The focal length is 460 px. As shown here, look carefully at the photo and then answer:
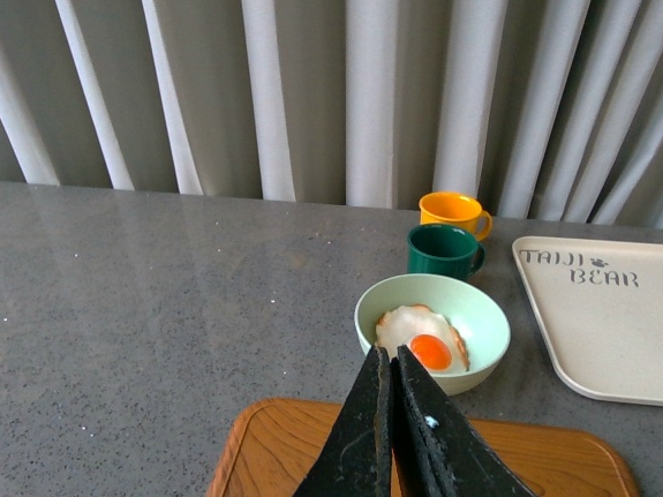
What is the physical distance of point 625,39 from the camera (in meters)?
0.513

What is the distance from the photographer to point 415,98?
0.621 meters

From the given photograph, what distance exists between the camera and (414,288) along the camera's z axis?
1.460 ft

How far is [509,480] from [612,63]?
60.9 cm

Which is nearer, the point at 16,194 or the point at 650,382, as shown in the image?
the point at 650,382

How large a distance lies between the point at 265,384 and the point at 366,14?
16.93 inches

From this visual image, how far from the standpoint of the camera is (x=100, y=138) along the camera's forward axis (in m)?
0.694

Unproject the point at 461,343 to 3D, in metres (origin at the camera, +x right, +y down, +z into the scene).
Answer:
(0.120, 0.088, 0.419)

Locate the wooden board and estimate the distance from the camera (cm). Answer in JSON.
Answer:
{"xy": [552, 475], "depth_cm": 30.7}

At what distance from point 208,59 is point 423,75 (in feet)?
0.943

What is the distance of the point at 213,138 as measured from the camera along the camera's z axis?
0.686m

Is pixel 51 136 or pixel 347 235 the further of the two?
pixel 51 136

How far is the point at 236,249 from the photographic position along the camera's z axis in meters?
0.591

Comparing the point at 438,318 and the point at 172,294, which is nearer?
the point at 438,318

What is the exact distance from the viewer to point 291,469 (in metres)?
0.313

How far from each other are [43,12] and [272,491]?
0.684 meters

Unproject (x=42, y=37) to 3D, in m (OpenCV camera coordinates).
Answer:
(-0.404, -0.295, 0.660)

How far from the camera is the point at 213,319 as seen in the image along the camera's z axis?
18.51 inches
